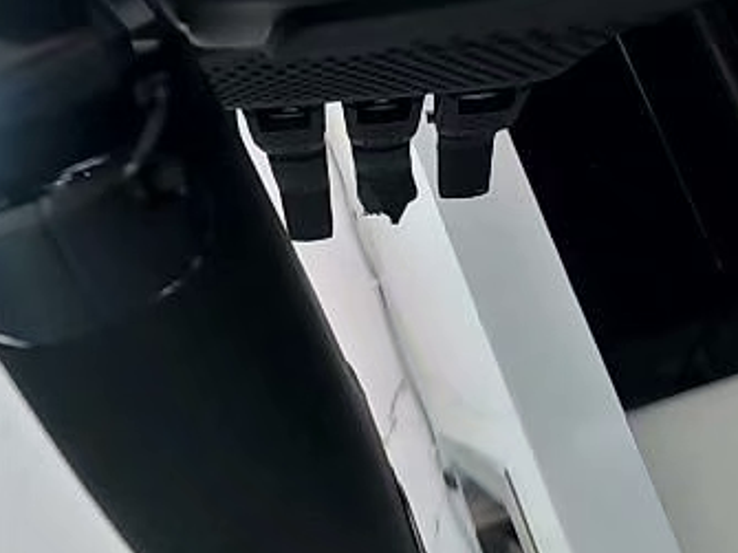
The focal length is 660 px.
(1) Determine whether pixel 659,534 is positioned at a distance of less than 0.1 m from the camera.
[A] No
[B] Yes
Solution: [A] No
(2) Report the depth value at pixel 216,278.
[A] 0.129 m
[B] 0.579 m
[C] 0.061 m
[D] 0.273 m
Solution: [C] 0.061 m
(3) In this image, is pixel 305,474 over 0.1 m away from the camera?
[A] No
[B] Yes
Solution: [A] No
